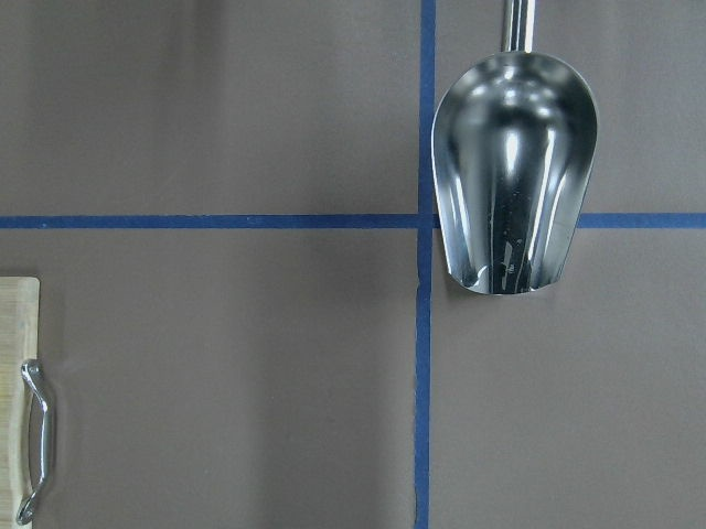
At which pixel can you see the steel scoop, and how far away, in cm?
(514, 175), 31.3 cm
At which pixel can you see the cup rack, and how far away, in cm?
I can't answer that: there isn't a cup rack in the photo.
